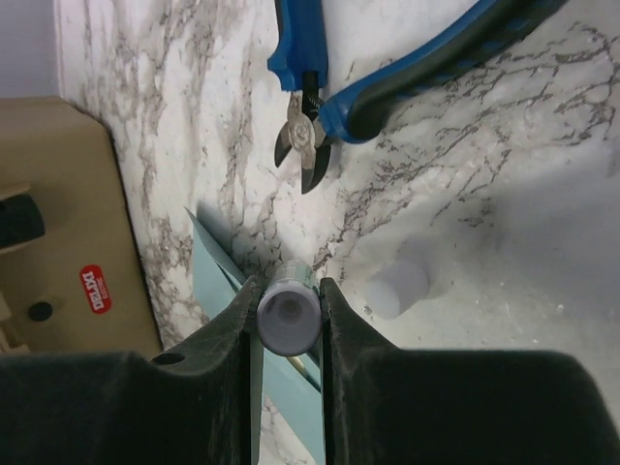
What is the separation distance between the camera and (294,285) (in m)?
0.118

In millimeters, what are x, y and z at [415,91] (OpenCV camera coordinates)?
(33, -46, 121)

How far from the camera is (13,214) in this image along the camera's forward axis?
0.376 metres

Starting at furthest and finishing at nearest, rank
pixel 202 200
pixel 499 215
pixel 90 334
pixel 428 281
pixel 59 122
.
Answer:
pixel 90 334
pixel 59 122
pixel 202 200
pixel 428 281
pixel 499 215

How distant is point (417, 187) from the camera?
0.151 m

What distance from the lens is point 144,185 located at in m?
0.412

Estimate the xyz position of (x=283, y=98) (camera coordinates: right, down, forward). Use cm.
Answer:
(-1.5, -7.0, 19.3)

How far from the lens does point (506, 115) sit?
0.117 m

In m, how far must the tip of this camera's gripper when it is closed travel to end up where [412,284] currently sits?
0.047

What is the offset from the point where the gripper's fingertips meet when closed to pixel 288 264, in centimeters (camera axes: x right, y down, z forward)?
(-0.4, -0.8, 0.4)

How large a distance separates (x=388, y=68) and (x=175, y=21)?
0.635ft

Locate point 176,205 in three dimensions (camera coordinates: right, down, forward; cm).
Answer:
(-12.9, -2.8, 35.8)

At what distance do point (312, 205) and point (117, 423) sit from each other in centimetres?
17.5

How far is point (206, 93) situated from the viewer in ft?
0.817

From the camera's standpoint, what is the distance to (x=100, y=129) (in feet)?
1.407

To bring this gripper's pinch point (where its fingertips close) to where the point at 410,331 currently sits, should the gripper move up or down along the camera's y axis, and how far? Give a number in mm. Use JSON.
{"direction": "down", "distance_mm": 26}

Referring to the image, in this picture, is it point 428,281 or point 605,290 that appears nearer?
point 605,290

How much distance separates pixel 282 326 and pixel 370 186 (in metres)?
0.080

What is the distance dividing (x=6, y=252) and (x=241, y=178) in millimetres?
317

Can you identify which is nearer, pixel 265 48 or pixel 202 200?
pixel 265 48

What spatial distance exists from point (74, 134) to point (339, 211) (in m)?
0.364

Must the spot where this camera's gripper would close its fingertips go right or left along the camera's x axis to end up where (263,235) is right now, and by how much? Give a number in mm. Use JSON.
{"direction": "left", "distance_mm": 27}

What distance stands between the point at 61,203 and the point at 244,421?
44.3cm

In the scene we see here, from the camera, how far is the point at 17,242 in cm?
38.7

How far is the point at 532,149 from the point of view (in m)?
0.115

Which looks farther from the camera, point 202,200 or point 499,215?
point 202,200

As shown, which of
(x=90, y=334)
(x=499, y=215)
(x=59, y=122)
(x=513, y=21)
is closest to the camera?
(x=513, y=21)
